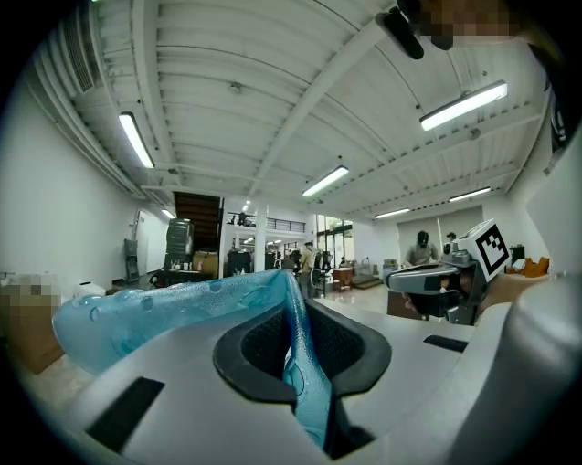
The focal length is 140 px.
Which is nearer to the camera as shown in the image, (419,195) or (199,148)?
(199,148)

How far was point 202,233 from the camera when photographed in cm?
409.8

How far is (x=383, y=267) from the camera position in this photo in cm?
505.3

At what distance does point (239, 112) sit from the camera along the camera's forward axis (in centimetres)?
135.7

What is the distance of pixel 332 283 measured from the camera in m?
4.583

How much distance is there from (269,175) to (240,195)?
3.252ft

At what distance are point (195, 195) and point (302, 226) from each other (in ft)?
13.453

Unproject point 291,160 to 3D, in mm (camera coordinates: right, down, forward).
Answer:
(-6, -1305, 2328)

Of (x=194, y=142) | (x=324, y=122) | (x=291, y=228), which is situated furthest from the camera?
(x=291, y=228)

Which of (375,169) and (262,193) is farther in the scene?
(262,193)

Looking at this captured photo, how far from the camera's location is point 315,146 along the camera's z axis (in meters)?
1.963

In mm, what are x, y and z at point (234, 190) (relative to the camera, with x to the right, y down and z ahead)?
(-1451, -1073, 3327)

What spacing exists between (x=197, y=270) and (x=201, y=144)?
243.3cm

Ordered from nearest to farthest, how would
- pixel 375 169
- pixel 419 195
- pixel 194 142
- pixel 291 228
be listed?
1. pixel 194 142
2. pixel 375 169
3. pixel 419 195
4. pixel 291 228

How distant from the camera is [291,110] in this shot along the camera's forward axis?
1357mm

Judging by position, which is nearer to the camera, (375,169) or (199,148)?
(199,148)

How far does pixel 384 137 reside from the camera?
1.546m

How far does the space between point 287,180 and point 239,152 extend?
1.219m

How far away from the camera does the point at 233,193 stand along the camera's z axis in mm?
3298

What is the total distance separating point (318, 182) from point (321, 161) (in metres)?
0.390

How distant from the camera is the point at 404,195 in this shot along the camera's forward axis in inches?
127.76

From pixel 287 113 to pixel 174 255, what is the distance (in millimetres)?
3482

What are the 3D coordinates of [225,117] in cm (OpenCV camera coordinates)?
(-86.3, -148.7, 139.1)
